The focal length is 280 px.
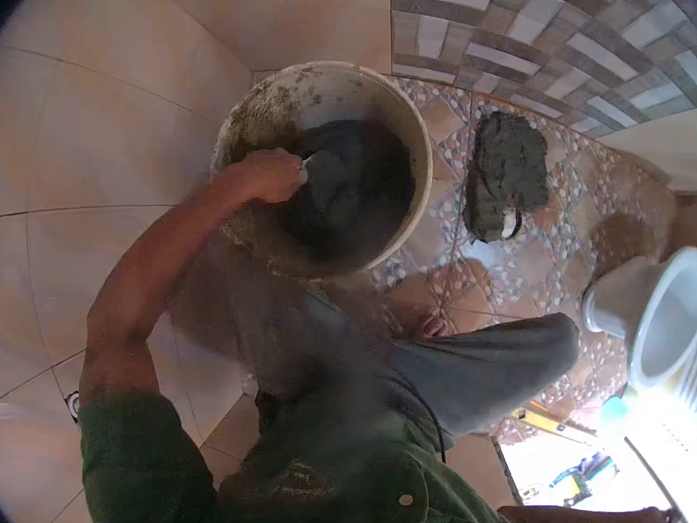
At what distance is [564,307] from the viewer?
592mm

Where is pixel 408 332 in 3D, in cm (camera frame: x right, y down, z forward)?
(14.8, 17.3, 67.0)

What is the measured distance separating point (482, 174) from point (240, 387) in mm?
873

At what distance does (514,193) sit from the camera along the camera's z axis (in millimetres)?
554

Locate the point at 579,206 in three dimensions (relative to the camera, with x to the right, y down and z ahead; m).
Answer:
(0.605, -0.149, 0.551)

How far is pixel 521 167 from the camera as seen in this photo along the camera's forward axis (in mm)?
541

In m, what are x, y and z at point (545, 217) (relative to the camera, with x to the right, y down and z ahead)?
(0.487, -0.112, 0.573)

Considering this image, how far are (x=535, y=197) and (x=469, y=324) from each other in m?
0.35

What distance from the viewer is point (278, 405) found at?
1.358 feet

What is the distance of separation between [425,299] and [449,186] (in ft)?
0.90

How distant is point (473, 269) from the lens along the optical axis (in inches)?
24.76

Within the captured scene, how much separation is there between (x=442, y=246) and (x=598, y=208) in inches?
19.18

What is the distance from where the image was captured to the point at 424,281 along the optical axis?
64.9cm

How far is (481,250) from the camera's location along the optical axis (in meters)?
0.62

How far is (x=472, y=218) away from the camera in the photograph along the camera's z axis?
60.7 cm

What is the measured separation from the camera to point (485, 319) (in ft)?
2.08
